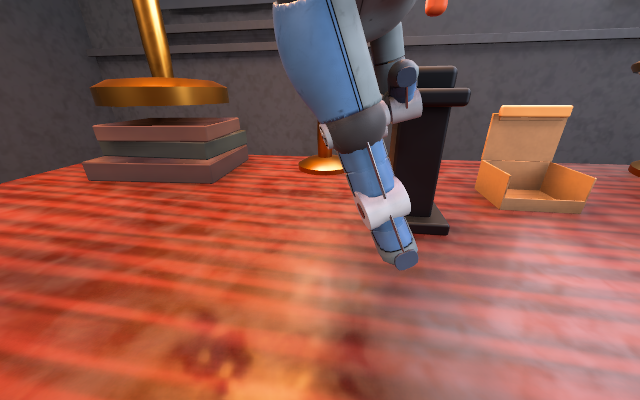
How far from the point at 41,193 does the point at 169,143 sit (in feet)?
0.844

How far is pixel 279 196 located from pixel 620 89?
2348 millimetres

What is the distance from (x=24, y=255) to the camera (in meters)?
0.305

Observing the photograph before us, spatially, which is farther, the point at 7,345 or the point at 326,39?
the point at 7,345

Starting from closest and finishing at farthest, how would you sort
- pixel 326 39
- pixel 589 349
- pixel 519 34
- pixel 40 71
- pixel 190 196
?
pixel 326 39 → pixel 589 349 → pixel 190 196 → pixel 519 34 → pixel 40 71

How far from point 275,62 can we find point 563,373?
201.6 cm

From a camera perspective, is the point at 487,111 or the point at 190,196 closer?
the point at 190,196

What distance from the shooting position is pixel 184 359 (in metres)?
0.184

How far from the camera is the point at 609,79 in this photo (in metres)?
1.543

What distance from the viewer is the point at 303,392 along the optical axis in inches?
6.41

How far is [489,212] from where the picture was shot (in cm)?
40.3

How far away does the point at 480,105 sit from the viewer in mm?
1700

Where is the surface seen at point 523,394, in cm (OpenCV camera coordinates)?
(13.2, 12.6, 16.1)

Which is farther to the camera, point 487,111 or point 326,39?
point 487,111

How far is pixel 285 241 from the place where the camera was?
1.079 feet

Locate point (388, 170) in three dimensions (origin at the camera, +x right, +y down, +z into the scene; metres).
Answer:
(0.044, -0.019, 0.159)

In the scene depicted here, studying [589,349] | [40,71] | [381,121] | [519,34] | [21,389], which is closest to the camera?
[381,121]

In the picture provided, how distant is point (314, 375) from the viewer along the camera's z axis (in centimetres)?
17.3

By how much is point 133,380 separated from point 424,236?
327 millimetres

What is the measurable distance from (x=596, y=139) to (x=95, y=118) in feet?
12.119

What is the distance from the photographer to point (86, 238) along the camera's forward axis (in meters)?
0.340

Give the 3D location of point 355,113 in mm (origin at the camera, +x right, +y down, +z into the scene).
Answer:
(20, -48, 136)

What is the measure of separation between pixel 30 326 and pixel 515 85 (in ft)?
7.405
